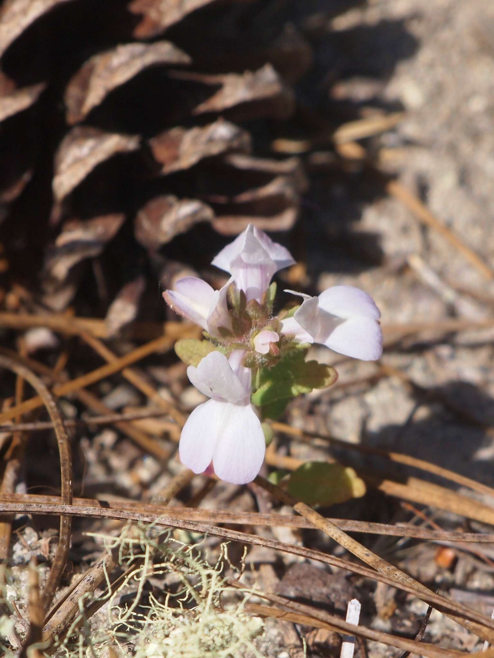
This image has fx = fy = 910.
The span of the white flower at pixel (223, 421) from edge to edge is 0.01 metres.
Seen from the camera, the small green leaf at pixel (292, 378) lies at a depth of 0.12 metres.
